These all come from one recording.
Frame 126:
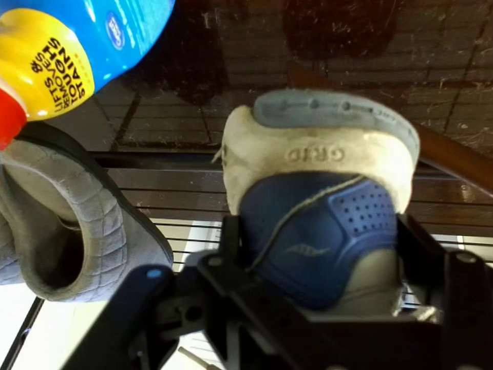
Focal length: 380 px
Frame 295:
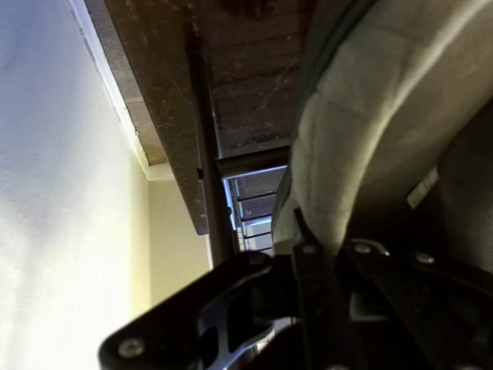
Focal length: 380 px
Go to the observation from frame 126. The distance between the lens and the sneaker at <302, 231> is 0.130 metres.
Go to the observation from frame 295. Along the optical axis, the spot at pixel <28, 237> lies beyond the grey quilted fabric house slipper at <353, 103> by 0.494 metres.
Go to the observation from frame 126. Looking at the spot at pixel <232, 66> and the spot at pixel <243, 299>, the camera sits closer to the spot at pixel <243, 299>.
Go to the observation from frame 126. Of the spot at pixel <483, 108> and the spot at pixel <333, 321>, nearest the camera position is the spot at pixel <333, 321>.
